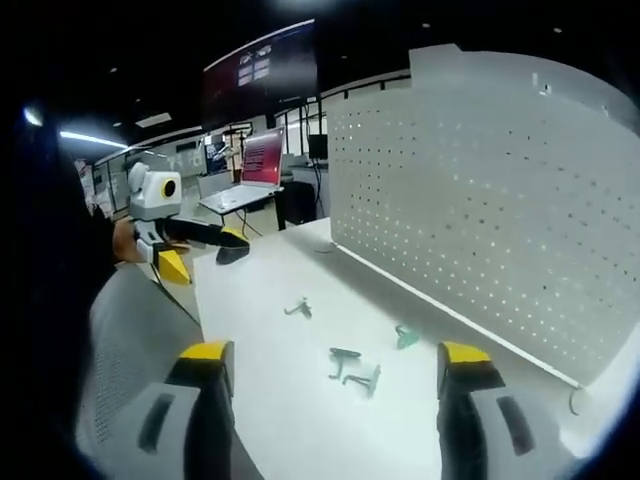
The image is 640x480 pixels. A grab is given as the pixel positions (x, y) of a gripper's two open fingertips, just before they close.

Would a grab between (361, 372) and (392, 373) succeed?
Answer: Yes

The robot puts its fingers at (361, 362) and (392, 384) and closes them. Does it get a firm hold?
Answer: Yes

